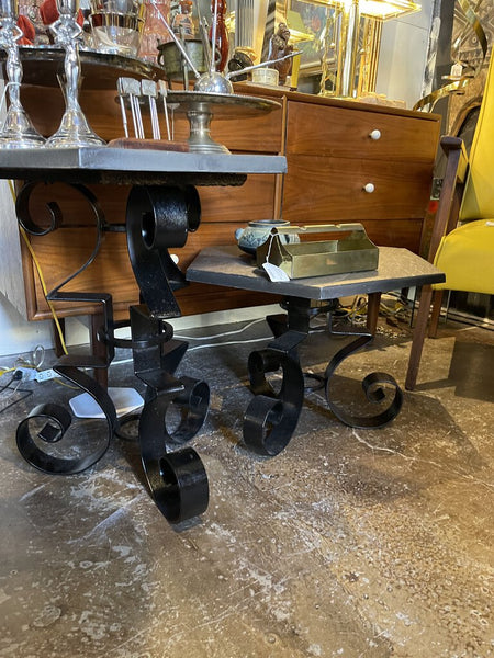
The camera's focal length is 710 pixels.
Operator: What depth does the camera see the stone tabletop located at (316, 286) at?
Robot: ~140 cm
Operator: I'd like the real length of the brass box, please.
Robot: ~26 cm
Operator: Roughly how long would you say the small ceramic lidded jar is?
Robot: ~12 cm
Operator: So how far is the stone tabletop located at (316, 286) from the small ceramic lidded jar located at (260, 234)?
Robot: ~24 cm
